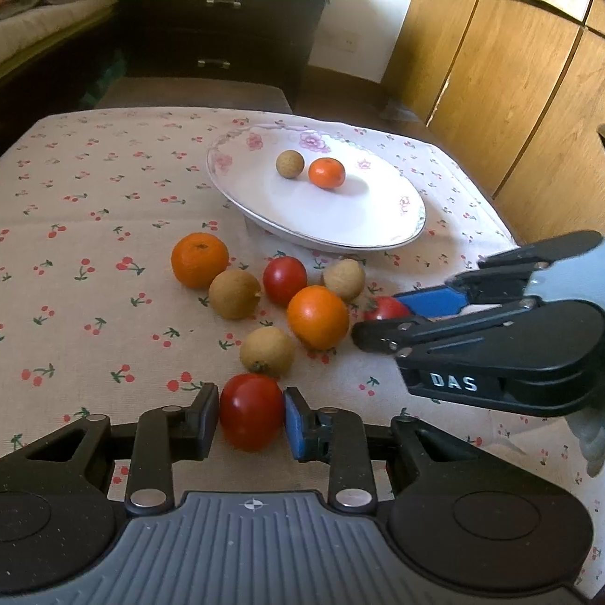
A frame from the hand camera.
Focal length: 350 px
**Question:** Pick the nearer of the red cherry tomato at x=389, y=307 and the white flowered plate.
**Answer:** the red cherry tomato

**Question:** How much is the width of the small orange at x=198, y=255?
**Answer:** 3.3 cm

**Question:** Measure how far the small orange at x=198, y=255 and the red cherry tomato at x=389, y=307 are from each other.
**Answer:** 11.6 cm

